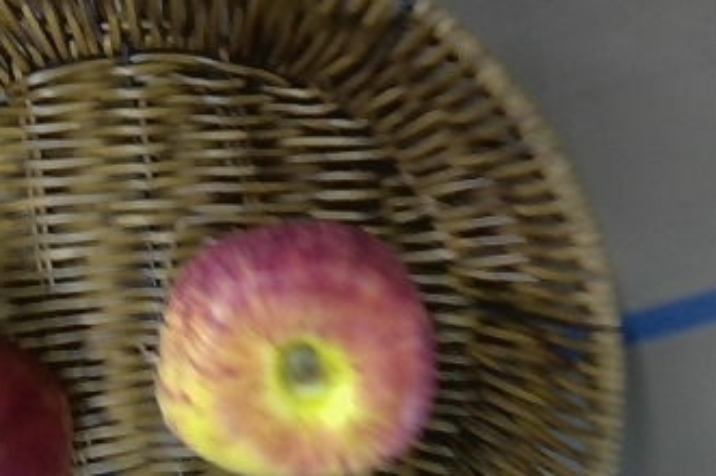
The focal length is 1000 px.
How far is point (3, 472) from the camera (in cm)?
22.8
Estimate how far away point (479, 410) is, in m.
0.27
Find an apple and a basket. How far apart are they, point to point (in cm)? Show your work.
Apple: pixel (295, 336), depth ≈ 21.4 cm
Basket: pixel (83, 91), depth ≈ 25.8 cm
Difference in the image plane ≈ 7.9 cm
Depth difference = 25.8 - 21.4 = 4.4 cm
Total distance = √(difference in the image plane² + depth difference²) = √(7.9² + 4.4²) = 9.0 cm
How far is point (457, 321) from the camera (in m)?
0.27
